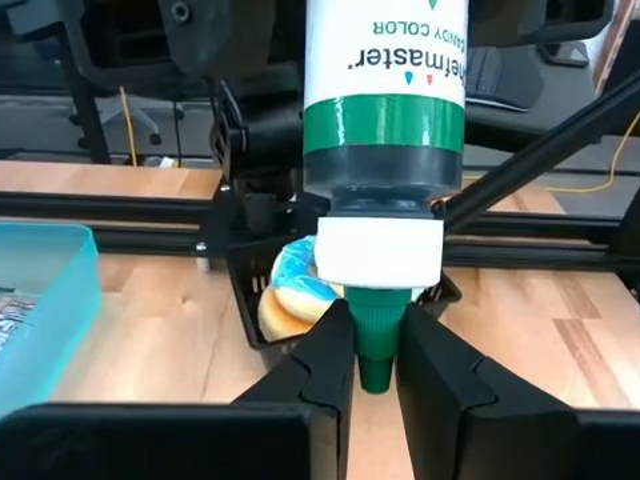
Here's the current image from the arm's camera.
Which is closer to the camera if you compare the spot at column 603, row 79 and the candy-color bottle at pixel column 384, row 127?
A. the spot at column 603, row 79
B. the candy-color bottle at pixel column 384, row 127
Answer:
B. the candy-color bottle at pixel column 384, row 127
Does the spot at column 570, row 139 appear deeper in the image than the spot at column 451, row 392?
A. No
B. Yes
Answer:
B. Yes
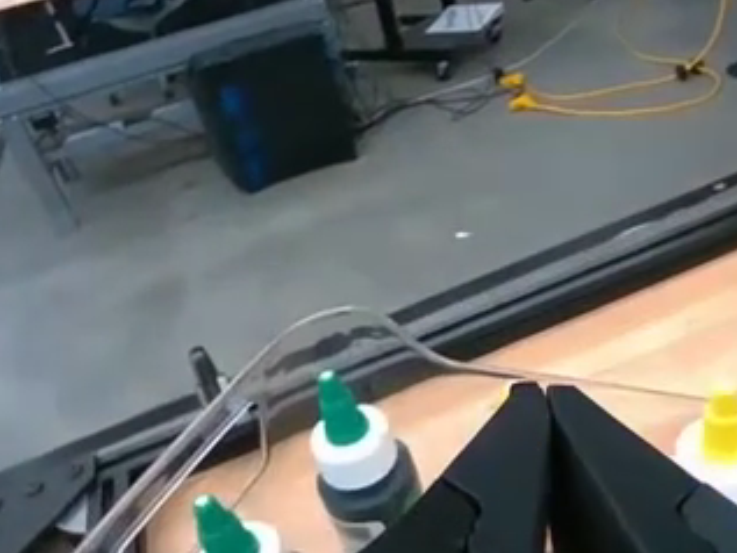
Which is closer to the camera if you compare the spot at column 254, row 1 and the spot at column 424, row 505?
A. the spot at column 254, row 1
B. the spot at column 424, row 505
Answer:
B. the spot at column 424, row 505
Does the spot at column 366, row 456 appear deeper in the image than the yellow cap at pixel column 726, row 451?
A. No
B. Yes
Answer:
B. Yes
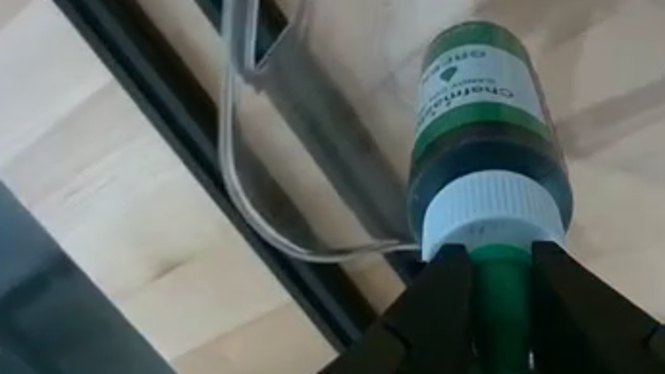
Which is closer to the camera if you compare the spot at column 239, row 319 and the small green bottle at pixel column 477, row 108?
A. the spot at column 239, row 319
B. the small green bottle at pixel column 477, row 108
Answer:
B. the small green bottle at pixel column 477, row 108
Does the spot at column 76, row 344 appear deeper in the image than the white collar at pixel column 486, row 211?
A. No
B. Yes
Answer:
B. Yes
